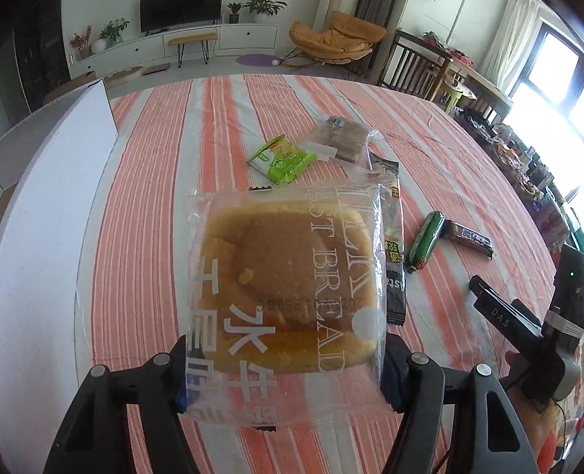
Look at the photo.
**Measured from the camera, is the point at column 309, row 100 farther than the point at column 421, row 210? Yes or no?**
Yes.

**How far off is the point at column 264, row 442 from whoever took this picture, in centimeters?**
Approx. 11.6 centimeters.

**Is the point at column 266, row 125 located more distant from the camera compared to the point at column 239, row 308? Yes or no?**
Yes.

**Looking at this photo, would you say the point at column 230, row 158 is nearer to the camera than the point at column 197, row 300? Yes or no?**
No.

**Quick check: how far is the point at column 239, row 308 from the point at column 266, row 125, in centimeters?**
Approx. 28.8 centimeters.

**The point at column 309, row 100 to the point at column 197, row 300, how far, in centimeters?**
Approx. 39.7 centimeters.

